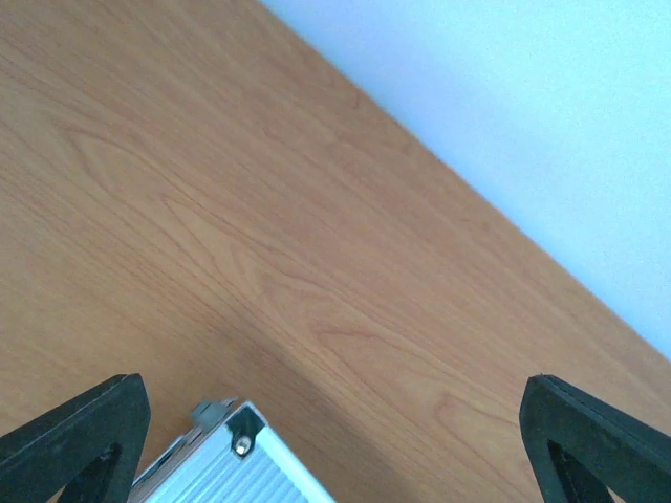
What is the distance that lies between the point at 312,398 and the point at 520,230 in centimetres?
26.8

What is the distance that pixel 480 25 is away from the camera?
0.28 meters

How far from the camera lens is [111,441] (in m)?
0.08

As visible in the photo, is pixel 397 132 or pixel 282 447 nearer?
pixel 282 447

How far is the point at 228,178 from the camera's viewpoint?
285mm

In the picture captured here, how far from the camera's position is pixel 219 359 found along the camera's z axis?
0.808ft

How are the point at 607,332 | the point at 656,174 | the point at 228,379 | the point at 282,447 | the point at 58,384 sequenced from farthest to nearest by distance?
the point at 607,332, the point at 656,174, the point at 228,379, the point at 58,384, the point at 282,447

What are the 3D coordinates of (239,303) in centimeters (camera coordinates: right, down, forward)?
(-5.9, 3.2, 26.2)

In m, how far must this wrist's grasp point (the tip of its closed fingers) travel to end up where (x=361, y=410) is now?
0.19

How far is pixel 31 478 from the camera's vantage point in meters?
0.06

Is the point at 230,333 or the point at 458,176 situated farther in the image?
the point at 458,176

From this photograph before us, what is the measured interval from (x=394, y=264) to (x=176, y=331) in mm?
168

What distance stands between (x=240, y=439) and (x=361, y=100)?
0.961ft

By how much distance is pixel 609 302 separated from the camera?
1.390 ft

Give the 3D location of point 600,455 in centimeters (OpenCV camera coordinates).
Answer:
(4.5, 3.4, 6.8)

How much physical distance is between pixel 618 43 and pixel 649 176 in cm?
10.9

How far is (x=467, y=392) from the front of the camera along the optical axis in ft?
1.04

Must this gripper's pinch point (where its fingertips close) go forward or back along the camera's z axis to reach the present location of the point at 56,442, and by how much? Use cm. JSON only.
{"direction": "back", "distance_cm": 3.0}

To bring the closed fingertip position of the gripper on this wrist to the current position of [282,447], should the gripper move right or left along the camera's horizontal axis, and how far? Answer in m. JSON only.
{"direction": "left", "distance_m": 0.023}

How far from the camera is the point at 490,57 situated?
297 millimetres

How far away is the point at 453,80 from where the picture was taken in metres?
0.32

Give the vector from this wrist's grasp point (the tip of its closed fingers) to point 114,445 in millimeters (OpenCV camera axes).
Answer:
(-44, 4, -13)

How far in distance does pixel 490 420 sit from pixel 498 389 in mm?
27

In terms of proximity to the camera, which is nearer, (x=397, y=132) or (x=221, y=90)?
(x=221, y=90)

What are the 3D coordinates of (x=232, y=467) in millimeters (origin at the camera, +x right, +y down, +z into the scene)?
(-43, 92, 175)

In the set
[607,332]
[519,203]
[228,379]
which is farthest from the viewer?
[607,332]

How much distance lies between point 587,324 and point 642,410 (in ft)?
0.32
